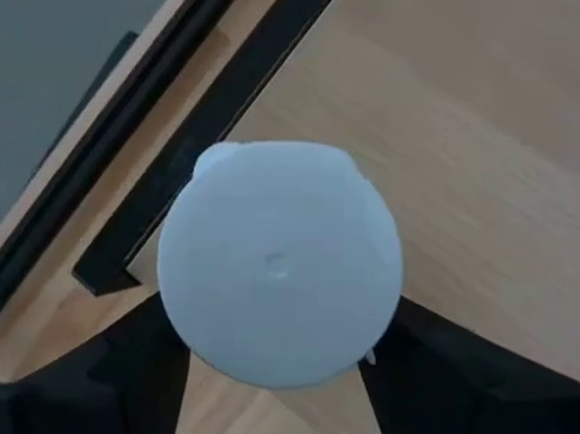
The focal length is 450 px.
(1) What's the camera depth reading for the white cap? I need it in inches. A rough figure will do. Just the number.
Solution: 3
